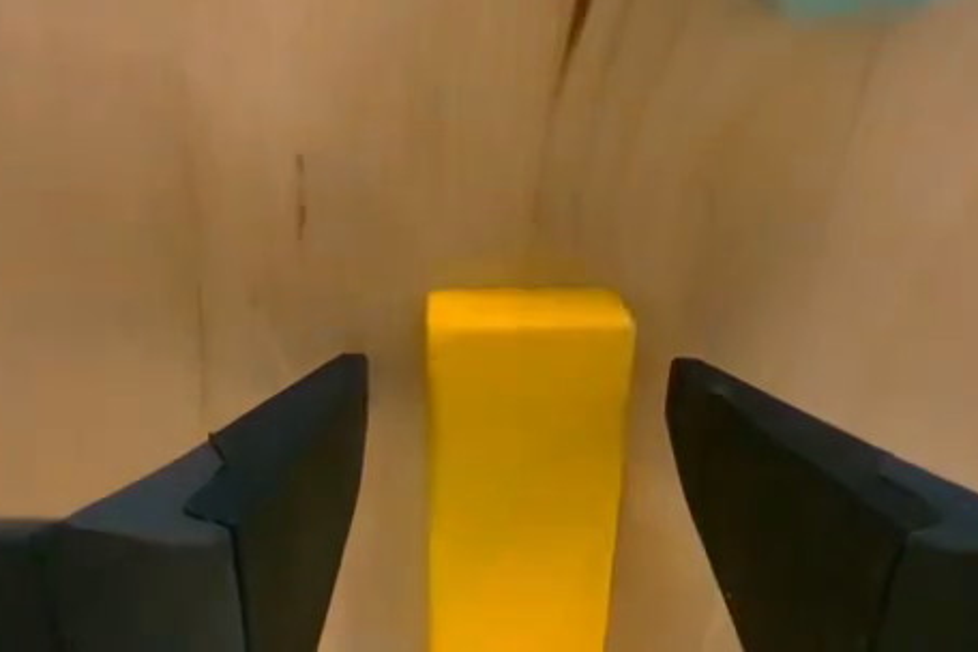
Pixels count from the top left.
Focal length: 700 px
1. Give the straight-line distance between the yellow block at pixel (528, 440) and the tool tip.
Distance from the claw tips to the yellow block at pixel (528, 440) is estimated at 0.4 inches.
